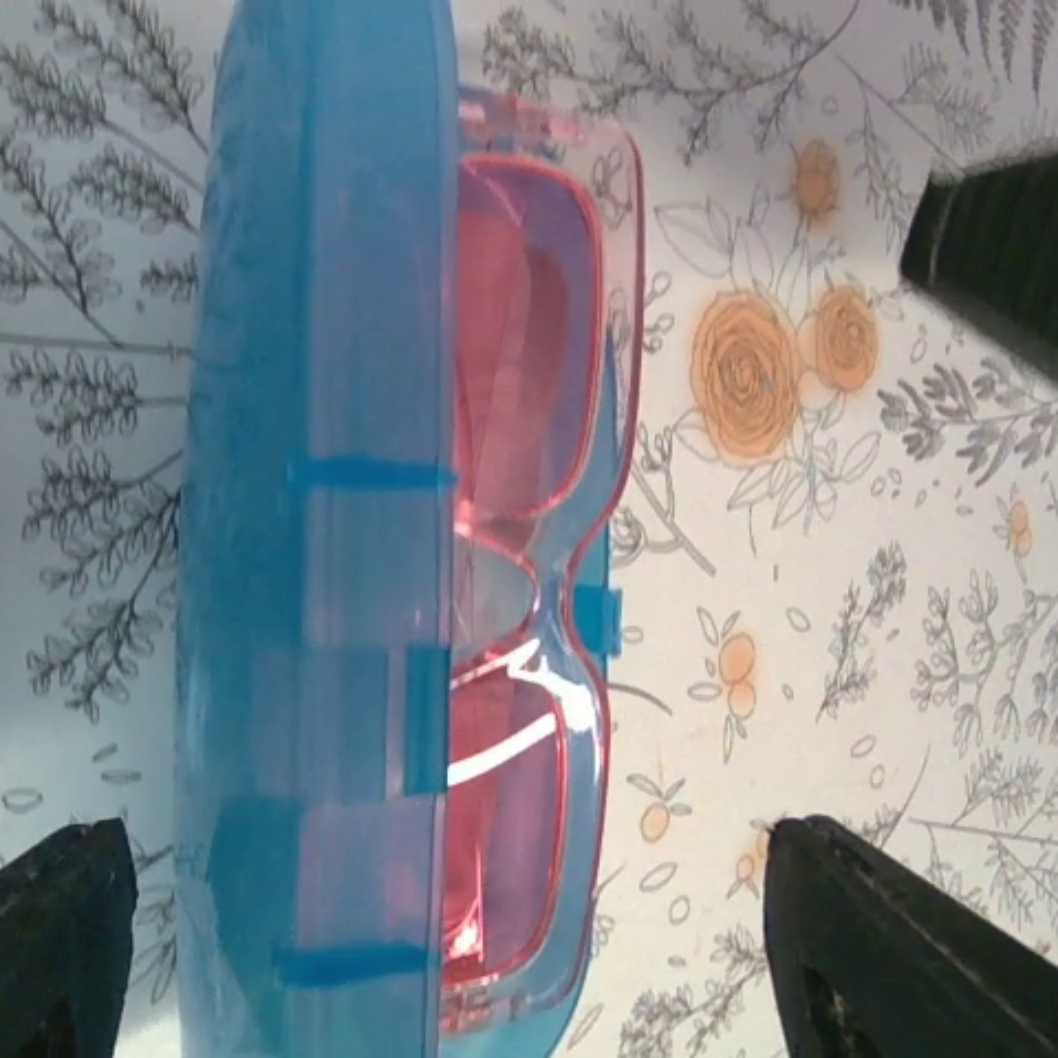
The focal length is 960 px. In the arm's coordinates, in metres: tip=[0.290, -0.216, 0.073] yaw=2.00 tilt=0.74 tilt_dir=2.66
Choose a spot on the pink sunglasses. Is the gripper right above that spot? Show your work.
Pink sunglasses: at (516, 554)
Spot straight below the gripper: (205, 746)
Gap right in the picture ≈ 0.035 m
Gap up in the picture ≈ 0.029 m
Picture right, in the arm's axes = (cos(yaw), sin(yaw)) = (cos(2.00), sin(2.00)) = (-0.416, 0.909)
Picture up, in the arm's axes = (-sin(yaw), cos(yaw)) = (-0.909, -0.416)
Move = gap right × picture right + gap up × picture up = 0.035 × (-0.416, 0.909) + 0.029 × (-0.909, -0.416) = (-0.041, 0.020) m
Goal = tip + move = (0.290, -0.216) + (-0.041, 0.020) = (0.249, -0.196) m
Length of the move = √((-0.041)² + 0.020²) = 0.046 m
Lined up (within 0.02 m)? 0.046 ≥ 0.02, so no
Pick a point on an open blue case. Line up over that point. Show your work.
Open blue case: at (307, 441)
Spot straight below the gripper: (205, 746)
Gap right in the picture ≈ -0.017 m, after correcting for the viewing angle (in raw pixels, the point is right of the landing spot)
Gap up in the picture ≈ 0.042 m
Picture right, in the arm's axes = (cos(yaw), sin(yaw)) = (cos(2.00), sin(2.00)) = (-0.416, 0.909)
Picture up, in the arm's axes = (-sin(yaw), cos(yaw)) = (-0.909, -0.416)
Move = gap right × picture right + gap up × picture up = -0.017 × (-0.416, 0.909) + 0.042 × (-0.909, -0.416) = (-0.031, -0.033) m
Goal = tip + move = (0.290, -0.216) + (-0.031, -0.033) = (0.259, -0.249) m
Length of the move = √((-0.031)² + (-0.033)²) = 0.045 m
Lined up before the move (within 0.02 m)? 0.045 ≥ 0.02, so no
